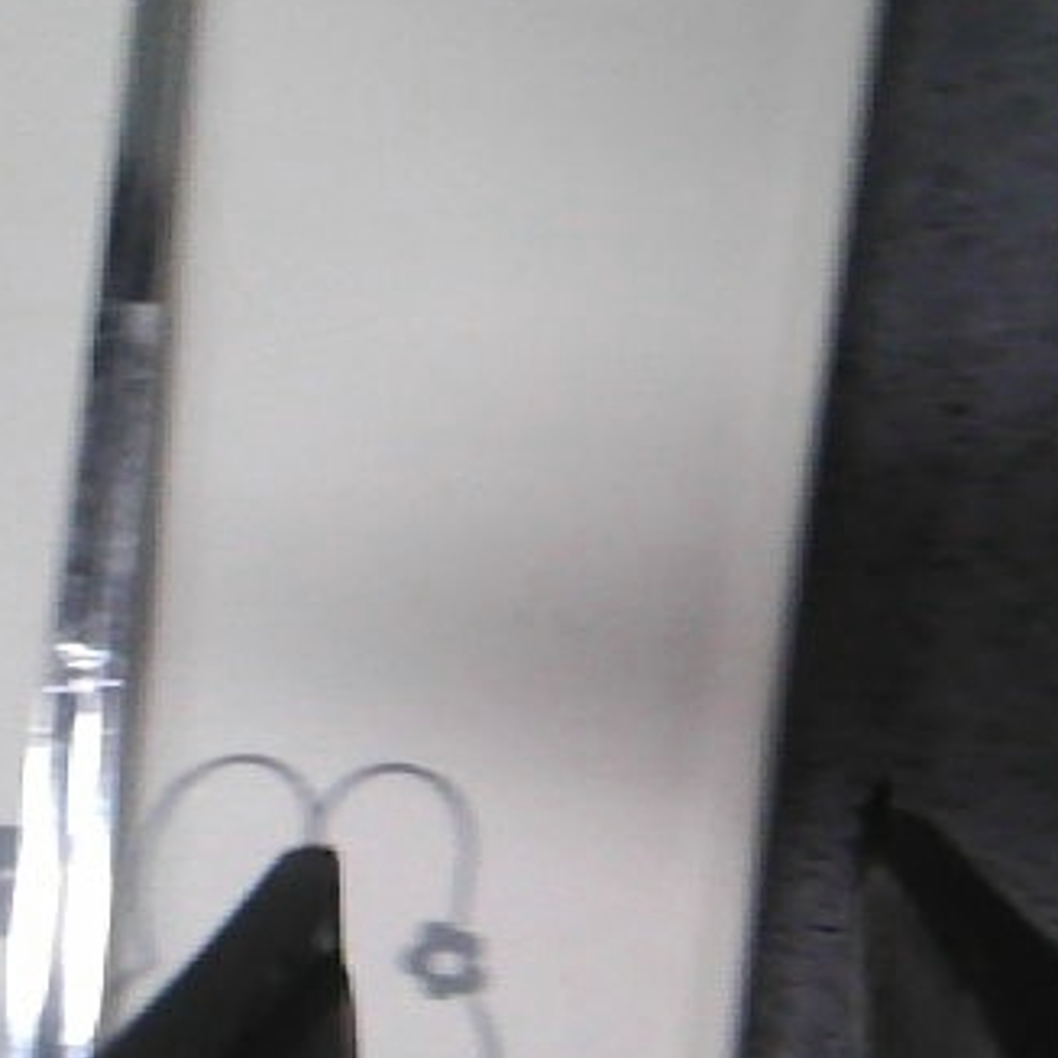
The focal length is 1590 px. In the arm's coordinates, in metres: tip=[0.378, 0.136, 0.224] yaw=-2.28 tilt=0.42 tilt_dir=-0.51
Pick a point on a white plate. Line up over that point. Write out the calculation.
White plate: at (532, 66)
Spot straight below the gripper: (677, 776)
Error right in the image ≈ -0.018 m
Error up in the image ≈ 0.101 m
Image right, in the arm's axes = (cos(yaw), sin(yaw)) = (cos(-2.28), sin(-2.28)) = (-0.651, -0.759)
Image up, in the arm's axes = (-sin(yaw), cos(yaw)) = (0.759, -0.651)
Move = error right × image right + error up × image up = -0.018 × (-0.651, -0.759) + 0.101 × (0.759, -0.651) = (0.088, -0.052) m
Target = tip + move = (0.378, 0.136) + (0.088, -0.052) = (0.466, 0.084) m
Length of the move = √(0.088² + (-0.052)²) = 0.102 m
Lined up before the move (within 0.02 m)? 0.102 ≥ 0.02, so no
